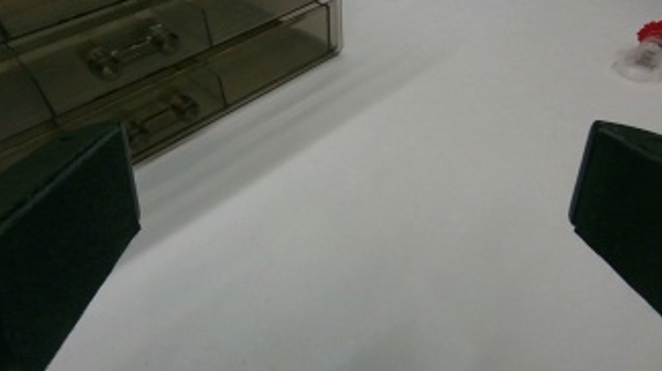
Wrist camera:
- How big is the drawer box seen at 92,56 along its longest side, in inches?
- 2.7 inches
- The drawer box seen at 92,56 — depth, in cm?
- 16.7 centimetres
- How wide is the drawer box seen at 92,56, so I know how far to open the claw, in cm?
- 2.9 centimetres
